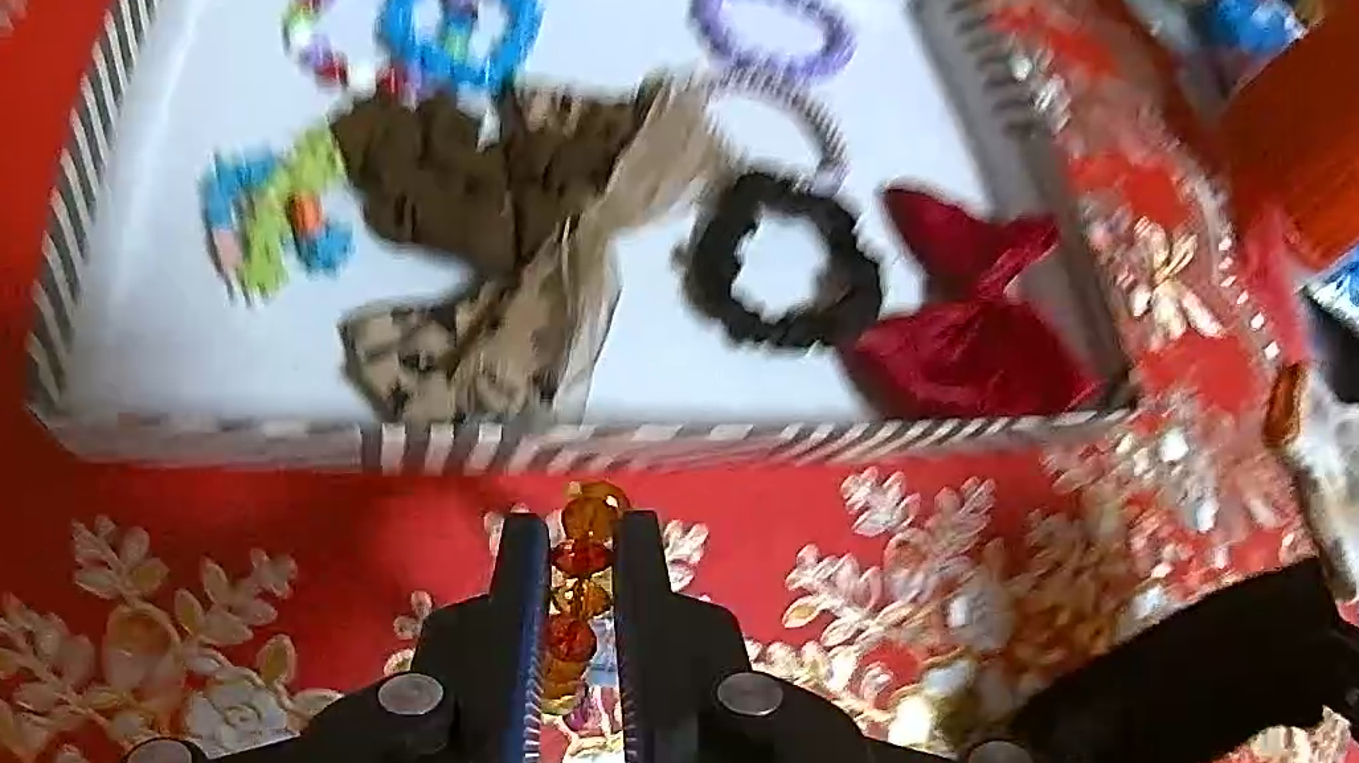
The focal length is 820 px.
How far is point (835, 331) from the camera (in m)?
0.239
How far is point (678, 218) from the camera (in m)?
0.253
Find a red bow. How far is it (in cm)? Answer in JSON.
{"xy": [983, 355], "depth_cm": 24.1}
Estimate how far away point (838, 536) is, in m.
0.223
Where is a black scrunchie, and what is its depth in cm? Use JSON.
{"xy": [844, 302], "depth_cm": 24.3}
